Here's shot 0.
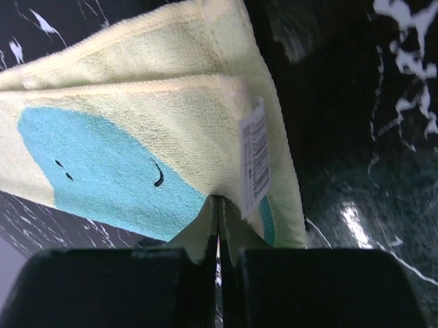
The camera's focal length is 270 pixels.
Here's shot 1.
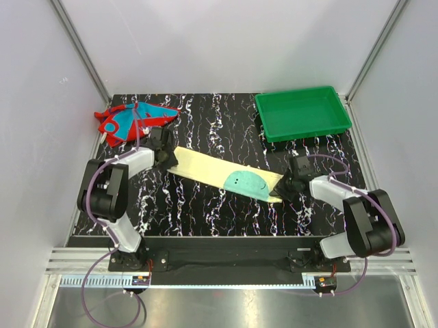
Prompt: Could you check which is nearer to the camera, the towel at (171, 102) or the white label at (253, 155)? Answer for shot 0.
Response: The white label.

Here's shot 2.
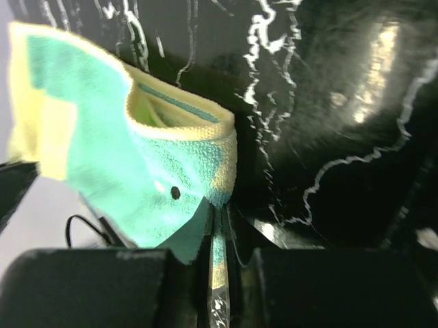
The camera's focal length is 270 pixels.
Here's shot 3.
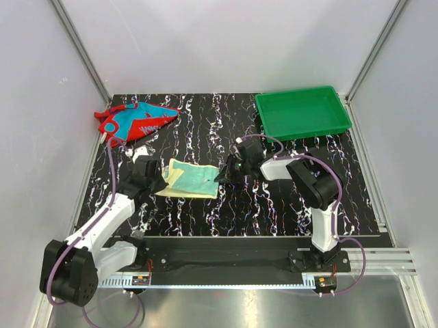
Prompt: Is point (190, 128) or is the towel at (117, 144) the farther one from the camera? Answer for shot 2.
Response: The towel at (117, 144).

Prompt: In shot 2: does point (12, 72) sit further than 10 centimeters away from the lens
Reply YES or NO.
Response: YES.

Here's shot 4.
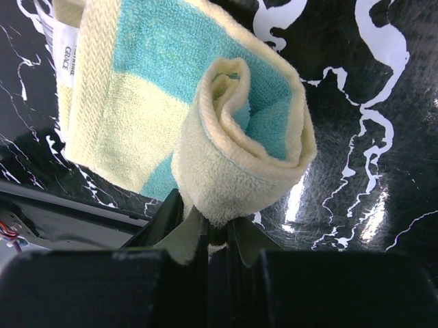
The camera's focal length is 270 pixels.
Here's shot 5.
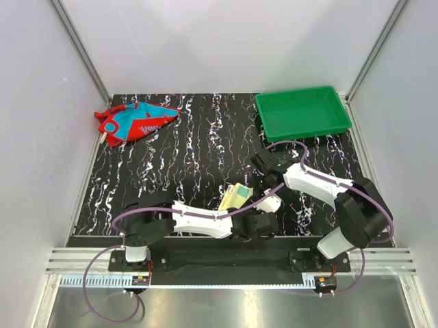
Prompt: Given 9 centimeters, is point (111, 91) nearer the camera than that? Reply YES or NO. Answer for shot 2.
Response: NO.

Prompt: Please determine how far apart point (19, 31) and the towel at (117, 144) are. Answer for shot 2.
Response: ~11 centimeters.

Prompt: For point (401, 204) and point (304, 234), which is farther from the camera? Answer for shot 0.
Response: Point (304, 234).

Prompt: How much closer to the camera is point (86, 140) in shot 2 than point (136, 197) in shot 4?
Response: 3 centimeters.

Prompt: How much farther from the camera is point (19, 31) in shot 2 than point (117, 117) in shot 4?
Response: 4 centimeters.

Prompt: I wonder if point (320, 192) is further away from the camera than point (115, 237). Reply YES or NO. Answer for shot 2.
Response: NO.

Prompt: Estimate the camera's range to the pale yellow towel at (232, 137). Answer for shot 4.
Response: ~9 centimeters.

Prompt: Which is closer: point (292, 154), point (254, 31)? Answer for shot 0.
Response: Point (254, 31).

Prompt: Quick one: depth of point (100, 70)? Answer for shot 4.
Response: ~14 centimeters.

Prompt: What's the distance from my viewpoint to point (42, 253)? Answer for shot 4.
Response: ~3 centimeters.

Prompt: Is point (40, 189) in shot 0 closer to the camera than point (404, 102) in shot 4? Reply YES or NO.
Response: NO.

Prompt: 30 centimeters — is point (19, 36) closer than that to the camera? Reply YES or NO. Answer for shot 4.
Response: YES.

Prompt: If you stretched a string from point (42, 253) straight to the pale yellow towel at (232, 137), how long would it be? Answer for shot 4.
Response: ~7 centimeters.

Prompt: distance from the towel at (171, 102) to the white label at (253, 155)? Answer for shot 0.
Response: ~5 centimeters.

